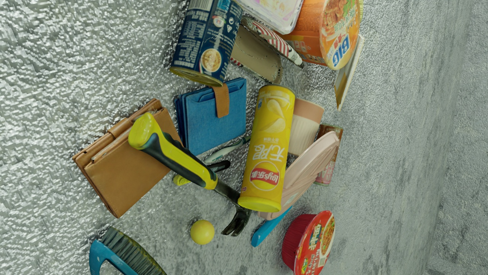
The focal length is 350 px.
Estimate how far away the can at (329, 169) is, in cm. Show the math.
Edges: (332, 125), (317, 184)
True size across the line of sight ≈ 14.9 cm
Size in the image = sqrt((332 - 317)^2 + (184 - 125)^2) = 61 px
Distance from the camera = focal length * true size / size in the image = 350 * 14.9 / 61 = 85.5 cm
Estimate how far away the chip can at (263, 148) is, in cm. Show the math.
Edges: (274, 85), (258, 211)
True size across the line of sight ≈ 21.8 cm
Size in the image = sqrt((274 - 258)^2 + (211 - 85)^2) = 127 px
Distance from the camera = focal length * true size / size in the image = 350 * 21.8 / 127 = 60.1 cm
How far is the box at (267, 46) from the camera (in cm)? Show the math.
Edges: (239, 26), (304, 66)
True size across the line of sight ≈ 12.8 cm
Size in the image = sqrt((304 - 239)^2 + (66 - 26)^2) = 76 px
Distance from the camera = focal length * true size / size in the image = 350 * 12.8 / 76 = 58.9 cm
